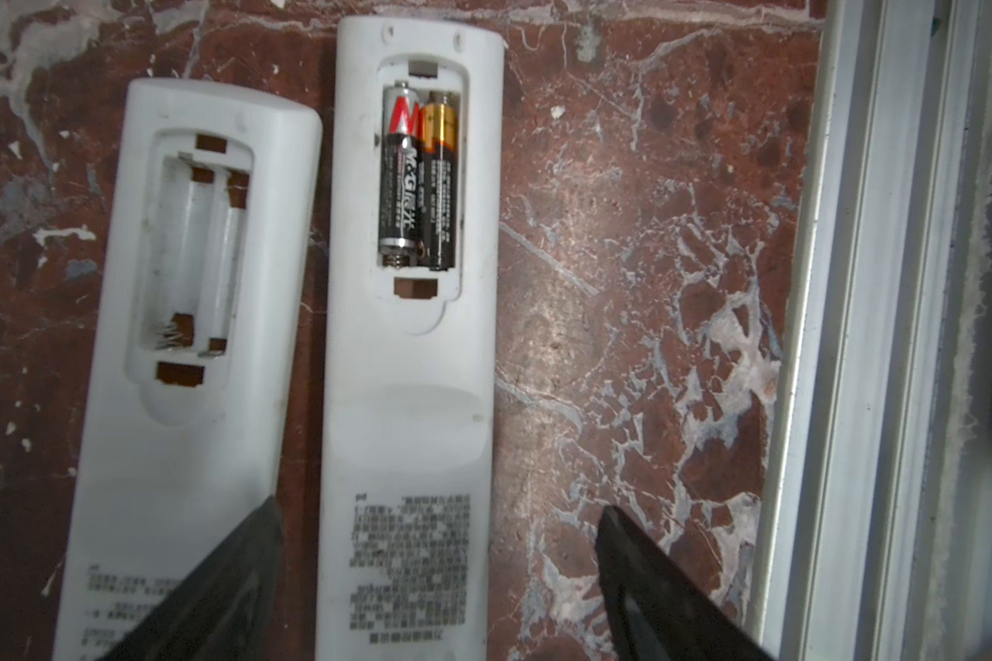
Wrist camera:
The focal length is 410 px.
Which direction, left or right in the image, do you nudge the empty remote at 185,450 to move it farther from the loaded remote at 412,438? Answer: Left.
Suppose the empty remote at 185,450 is moved to where the loaded remote at 412,438 now sits. Which way does it go in the image, left or right? Answer: Right.
